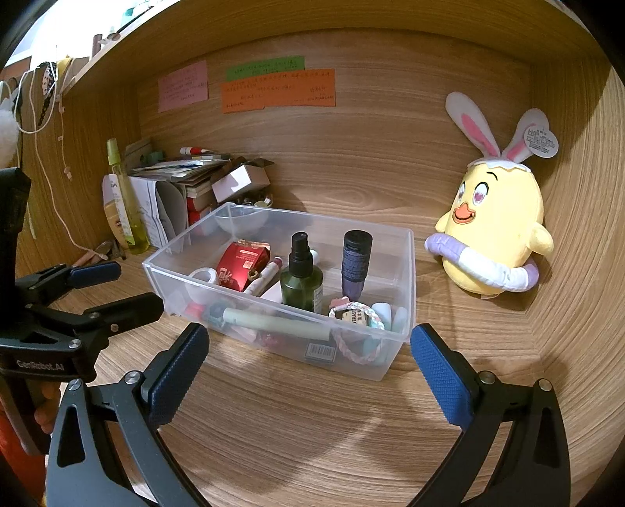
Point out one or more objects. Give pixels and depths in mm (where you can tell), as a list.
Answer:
- red packet [240,265]: 297 mm
- dark purple bottle [354,259]: 213 mm
- pale green tube [273,322]: 183 mm
- green spray bottle [302,279]: 219 mm
- clear plastic bin [402,273]
- yellow chick plush [494,238]: 201 mm

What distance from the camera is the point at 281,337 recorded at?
19.3 cm

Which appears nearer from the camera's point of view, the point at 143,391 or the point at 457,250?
the point at 143,391

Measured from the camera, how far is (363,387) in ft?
0.61

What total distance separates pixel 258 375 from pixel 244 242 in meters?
0.19

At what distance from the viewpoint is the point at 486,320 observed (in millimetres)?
231

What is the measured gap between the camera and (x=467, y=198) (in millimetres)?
239

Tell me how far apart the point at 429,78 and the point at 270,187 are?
0.33 meters

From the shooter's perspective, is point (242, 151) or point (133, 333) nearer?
point (133, 333)

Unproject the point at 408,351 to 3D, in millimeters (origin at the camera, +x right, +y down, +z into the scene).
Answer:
(100, 92, 214)

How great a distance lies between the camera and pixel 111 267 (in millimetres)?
171

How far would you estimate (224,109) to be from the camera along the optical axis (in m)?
0.36

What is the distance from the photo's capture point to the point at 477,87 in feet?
0.72

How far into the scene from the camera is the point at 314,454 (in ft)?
0.45

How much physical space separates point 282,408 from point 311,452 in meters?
0.05

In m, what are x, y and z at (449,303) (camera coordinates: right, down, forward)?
(0.179, 0.056, 0.263)

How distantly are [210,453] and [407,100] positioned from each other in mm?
467

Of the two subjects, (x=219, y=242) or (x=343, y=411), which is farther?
(x=219, y=242)
